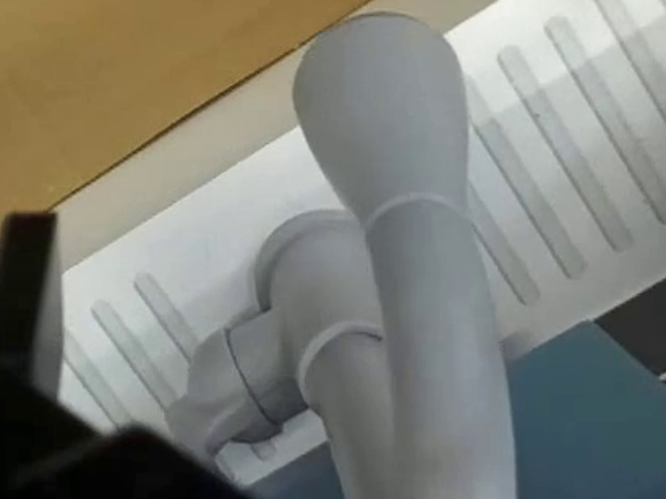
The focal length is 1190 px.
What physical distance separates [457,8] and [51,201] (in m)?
0.205

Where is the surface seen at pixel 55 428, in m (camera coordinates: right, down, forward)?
(-0.024, 0.015, 0.101)

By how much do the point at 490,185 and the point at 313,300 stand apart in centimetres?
9.2

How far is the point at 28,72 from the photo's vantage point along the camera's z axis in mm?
492

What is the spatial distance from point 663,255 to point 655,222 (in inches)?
0.51

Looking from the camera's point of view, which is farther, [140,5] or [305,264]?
[140,5]

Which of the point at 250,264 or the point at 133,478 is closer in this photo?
the point at 133,478

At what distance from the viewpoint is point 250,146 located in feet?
1.409

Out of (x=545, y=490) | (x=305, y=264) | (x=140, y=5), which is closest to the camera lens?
(x=545, y=490)

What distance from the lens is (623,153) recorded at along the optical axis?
0.432 m

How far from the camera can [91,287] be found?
43.0cm

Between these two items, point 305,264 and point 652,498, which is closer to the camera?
point 652,498

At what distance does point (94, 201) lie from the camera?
48.8 centimetres

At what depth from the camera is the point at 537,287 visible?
1.467ft

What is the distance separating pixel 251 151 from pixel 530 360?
0.119 m

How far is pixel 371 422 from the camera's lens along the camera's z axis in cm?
31.0

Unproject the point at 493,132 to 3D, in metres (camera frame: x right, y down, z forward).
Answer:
(0.055, -0.042, 0.425)

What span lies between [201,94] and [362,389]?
0.729ft

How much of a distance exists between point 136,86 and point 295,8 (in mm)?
76

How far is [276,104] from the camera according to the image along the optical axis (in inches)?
18.09

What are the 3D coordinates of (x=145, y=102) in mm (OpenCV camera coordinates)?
(-82, -64, 508)

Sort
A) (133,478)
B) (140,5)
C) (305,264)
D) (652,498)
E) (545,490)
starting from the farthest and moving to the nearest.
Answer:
1. (140,5)
2. (305,264)
3. (545,490)
4. (652,498)
5. (133,478)

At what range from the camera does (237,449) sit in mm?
428
